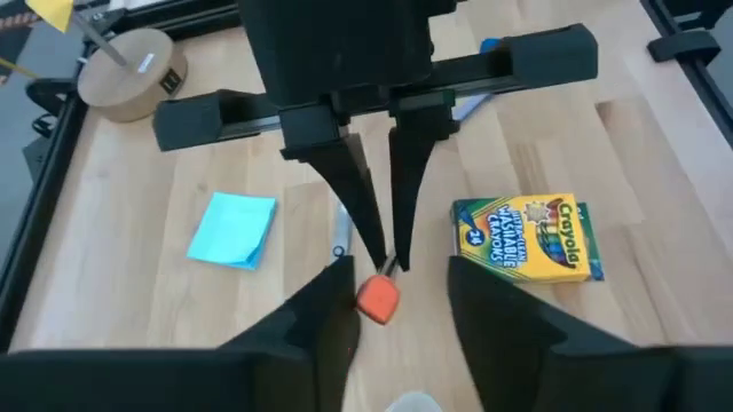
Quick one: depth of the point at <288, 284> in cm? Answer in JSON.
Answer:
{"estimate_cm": 35.2}
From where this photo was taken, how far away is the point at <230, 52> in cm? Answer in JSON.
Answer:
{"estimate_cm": 51.2}
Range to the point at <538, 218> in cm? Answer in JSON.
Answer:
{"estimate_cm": 30.5}
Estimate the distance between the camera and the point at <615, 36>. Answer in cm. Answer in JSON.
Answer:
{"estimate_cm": 40.1}
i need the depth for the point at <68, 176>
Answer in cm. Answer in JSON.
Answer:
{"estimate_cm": 46.9}
